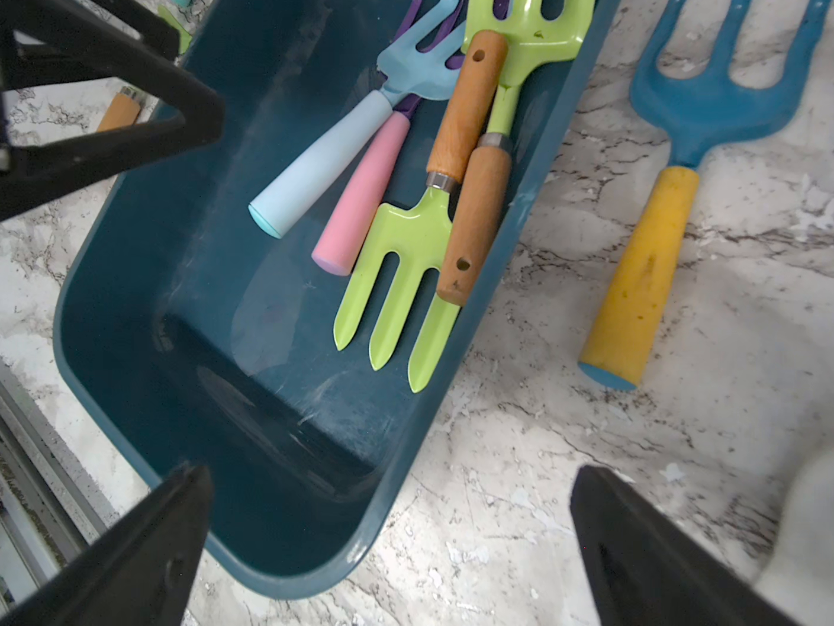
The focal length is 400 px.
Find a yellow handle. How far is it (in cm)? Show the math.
Position in the image: (669, 192)
Opposite edges: (604, 385), (679, 167)
Span in pixels = √((679 - 604)² + (385 - 167)²) = 231 px
Physical span ≈ 10.2 cm
Distance = focal length × physical span / span in pixels = 400 × 10.2 / 231 = 17.7 cm
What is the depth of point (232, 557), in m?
0.163
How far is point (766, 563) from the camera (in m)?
0.156
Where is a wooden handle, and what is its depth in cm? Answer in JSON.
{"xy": [482, 67], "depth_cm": 21.3}
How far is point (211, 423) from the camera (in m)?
0.245
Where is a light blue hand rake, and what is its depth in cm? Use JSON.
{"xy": [337, 155], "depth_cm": 22.3}
